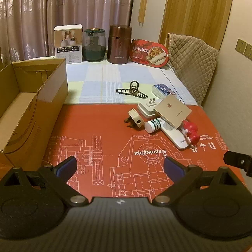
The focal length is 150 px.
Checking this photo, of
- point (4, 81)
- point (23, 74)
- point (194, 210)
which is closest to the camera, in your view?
point (194, 210)

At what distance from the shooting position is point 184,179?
78mm

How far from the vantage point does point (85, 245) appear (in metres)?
0.035

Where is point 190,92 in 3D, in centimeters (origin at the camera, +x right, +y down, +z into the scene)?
(45.8, -23.5, 93.0)

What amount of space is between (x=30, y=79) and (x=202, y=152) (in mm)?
583

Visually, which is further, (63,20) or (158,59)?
(63,20)

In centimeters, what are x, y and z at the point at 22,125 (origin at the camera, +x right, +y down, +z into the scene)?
(-16.6, 0.0, 19.1)

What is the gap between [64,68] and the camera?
1.222ft

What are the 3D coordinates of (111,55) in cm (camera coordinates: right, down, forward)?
(-7.1, -34.6, 65.3)

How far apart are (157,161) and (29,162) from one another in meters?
0.271

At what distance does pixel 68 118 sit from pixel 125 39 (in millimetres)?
469

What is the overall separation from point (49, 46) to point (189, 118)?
1539 mm

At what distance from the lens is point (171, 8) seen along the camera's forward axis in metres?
0.578

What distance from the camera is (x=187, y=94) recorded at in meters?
0.559

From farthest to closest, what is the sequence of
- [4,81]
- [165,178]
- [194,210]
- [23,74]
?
[23,74] → [4,81] → [165,178] → [194,210]

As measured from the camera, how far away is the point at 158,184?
283 millimetres

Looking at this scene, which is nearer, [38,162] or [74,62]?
[38,162]

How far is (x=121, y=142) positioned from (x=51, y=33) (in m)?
1.464

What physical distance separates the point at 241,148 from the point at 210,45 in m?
0.723

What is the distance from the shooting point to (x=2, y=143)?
0.914ft

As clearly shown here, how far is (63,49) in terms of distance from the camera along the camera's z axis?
564mm

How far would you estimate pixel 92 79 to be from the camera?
0.543 metres

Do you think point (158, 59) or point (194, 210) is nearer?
point (194, 210)
